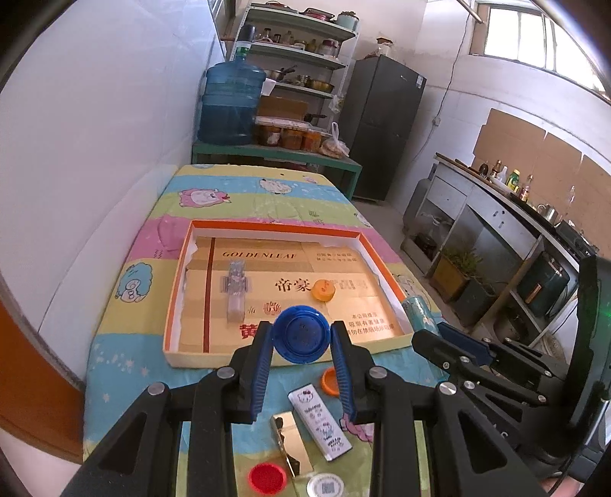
> Would someone who claims the tray @ (173,306) lies left of the image centre be mistaken?
no
> To tow the tray @ (173,306) further from the centre of the photo, which side of it should the rope be tied to, right or left?
left
> If they were matching objects, which would take up more pixels in this wrist-camera shot, the orange cap @ (323,289) or the blue cap @ (302,333)?
the blue cap
